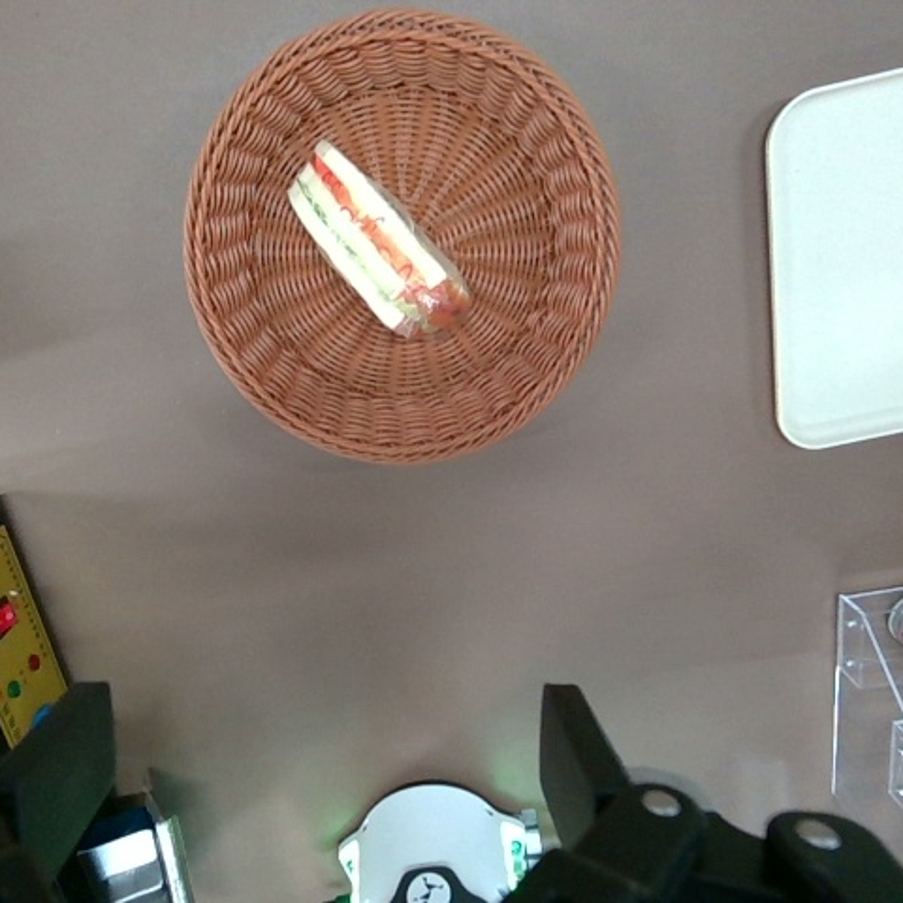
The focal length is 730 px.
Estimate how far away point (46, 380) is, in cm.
57.8
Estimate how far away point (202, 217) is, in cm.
48.2
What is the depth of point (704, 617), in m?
0.647
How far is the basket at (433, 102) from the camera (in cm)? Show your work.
True size ≈ 28.7 cm
Edges: (187, 236), (617, 236)
Apparent size = 617 - 187 = 430 px
Depth = focal length * true size / apparent size = 730 * 28.7 / 430 = 48.7 cm
